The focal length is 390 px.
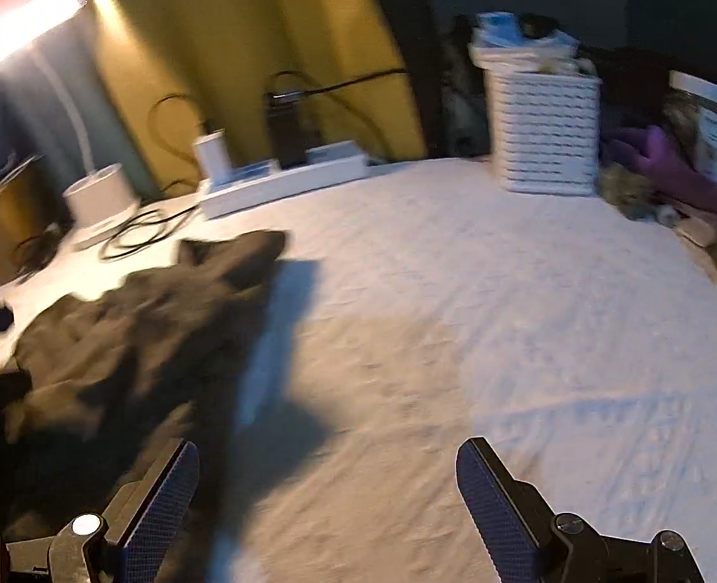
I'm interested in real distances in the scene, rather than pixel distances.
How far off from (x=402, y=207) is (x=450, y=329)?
16.0cm

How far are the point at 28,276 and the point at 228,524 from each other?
0.49m

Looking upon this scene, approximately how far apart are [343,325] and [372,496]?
111 mm

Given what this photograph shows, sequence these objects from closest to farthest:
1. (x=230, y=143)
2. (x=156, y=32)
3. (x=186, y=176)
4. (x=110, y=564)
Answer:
(x=110, y=564), (x=156, y=32), (x=230, y=143), (x=186, y=176)

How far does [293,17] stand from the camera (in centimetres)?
33.8

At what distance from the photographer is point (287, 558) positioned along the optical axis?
0.439 feet

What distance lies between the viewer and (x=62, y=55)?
1.020 feet

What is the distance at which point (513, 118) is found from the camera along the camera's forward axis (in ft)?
0.98

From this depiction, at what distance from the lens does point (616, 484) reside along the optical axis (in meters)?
0.13

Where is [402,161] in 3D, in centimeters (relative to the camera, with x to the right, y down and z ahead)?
(5.3, -15.2, 43.8)

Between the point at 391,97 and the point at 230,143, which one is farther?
the point at 230,143

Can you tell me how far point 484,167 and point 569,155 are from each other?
0.347ft

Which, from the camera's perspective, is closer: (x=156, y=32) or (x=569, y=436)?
(x=569, y=436)

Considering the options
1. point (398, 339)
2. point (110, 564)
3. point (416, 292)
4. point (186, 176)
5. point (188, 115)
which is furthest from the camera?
point (186, 176)

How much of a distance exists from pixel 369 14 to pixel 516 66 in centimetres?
14.0

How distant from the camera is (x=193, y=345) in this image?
0.632 ft

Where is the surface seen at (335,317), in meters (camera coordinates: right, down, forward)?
(-0.014, 0.016, 0.247)

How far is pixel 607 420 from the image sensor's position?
0.16 m

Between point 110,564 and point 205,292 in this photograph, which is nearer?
point 110,564

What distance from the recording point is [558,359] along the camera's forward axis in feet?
0.63

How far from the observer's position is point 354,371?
0.689 feet

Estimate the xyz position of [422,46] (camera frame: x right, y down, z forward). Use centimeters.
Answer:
(6.7, -24.5, 33.3)

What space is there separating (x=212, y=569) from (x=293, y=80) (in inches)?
16.87
